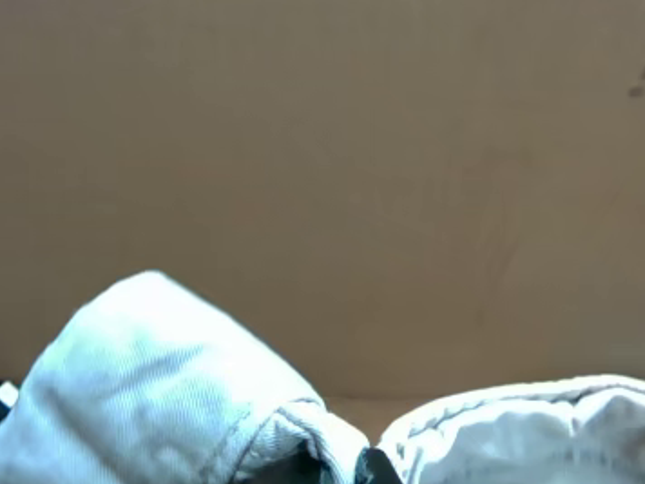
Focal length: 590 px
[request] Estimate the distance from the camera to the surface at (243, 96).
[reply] Around 53.8 centimetres
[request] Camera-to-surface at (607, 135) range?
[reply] Around 60.5 centimetres
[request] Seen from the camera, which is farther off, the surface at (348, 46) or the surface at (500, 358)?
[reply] The surface at (500, 358)
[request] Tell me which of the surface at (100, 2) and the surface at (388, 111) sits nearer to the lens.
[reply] The surface at (100, 2)
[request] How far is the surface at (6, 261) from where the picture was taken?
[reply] Around 64.7 centimetres
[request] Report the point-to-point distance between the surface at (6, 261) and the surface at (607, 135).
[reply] Around 65.4 centimetres
